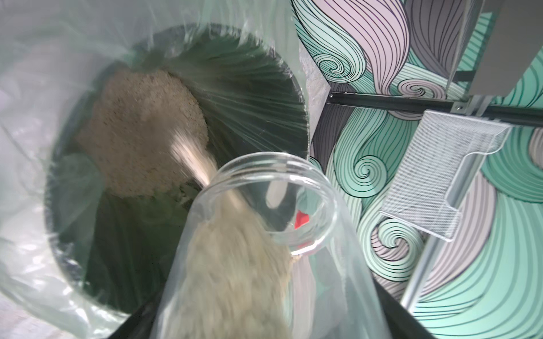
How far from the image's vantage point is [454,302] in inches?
18.51

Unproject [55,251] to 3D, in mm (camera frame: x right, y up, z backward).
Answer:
(-97, -34, -83)

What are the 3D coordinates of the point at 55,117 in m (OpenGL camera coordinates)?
(-0.083, 0.019, -0.072)

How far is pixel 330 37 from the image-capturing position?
48.0cm

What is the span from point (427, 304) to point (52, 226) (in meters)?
0.713

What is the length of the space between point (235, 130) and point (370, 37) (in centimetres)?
38.8

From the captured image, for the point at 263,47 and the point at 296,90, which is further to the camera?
the point at 296,90

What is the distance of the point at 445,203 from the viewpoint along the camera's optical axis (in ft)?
1.511

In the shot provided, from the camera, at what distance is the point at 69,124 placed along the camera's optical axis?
0.076 m

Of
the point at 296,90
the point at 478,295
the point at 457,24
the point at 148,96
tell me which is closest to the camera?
the point at 296,90

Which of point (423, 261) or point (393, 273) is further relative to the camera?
point (393, 273)

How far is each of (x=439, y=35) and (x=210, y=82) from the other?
1.431 feet

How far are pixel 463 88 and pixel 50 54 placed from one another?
26.36 inches

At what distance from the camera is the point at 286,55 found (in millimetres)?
152

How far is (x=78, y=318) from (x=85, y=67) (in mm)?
116

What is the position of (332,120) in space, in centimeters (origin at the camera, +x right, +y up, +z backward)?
(22.4, 16.9, -72.2)

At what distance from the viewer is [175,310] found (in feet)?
0.226

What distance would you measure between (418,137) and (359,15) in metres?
0.310

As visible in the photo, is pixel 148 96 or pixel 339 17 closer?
pixel 148 96

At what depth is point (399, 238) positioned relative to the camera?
550mm

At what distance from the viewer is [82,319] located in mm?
97

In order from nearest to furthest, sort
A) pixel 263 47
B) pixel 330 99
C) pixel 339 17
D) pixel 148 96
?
1. pixel 263 47
2. pixel 148 96
3. pixel 339 17
4. pixel 330 99

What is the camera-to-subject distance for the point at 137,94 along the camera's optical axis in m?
0.250
